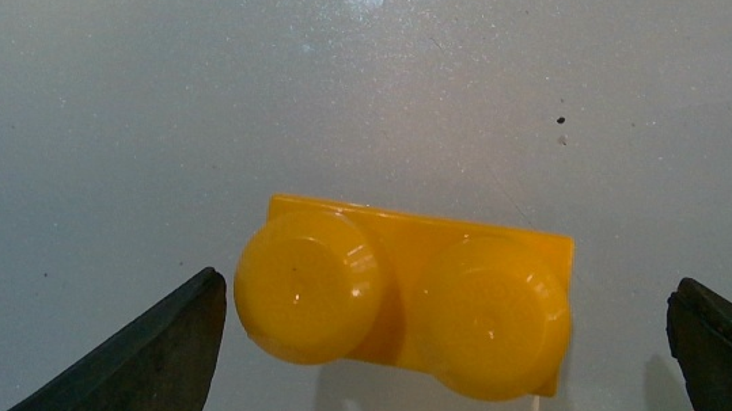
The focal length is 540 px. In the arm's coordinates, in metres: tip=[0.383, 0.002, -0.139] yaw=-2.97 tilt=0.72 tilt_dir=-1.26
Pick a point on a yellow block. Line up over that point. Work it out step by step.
Yellow block: pixel (404, 299)
Going straight down, the gripper lands at: (442, 290)
Gap right in the image ≈ -0.007 m
Gap up in the image ≈ -0.002 m
Image right, in the arm's axes = (cos(yaw), sin(yaw)) = (cos(-2.97), sin(-2.97)) = (-0.985, -0.171)
Image up, in the arm's axes = (-sin(yaw), cos(yaw)) = (0.171, -0.985)
Move = gap right × image right + gap up × image up = -0.007 × (-0.985, -0.171) + (-0.002) × (0.171, -0.985) = (0.007, 0.003) m
Goal = tip + move = (0.383, 0.002) + (0.007, 0.003) = (0.390, 0.005) m
Distance to move = √(0.007² + 0.003²) = 0.008 m
Lined up to begin with (within 0.02 m)? 0.008 < 0.02, so yes
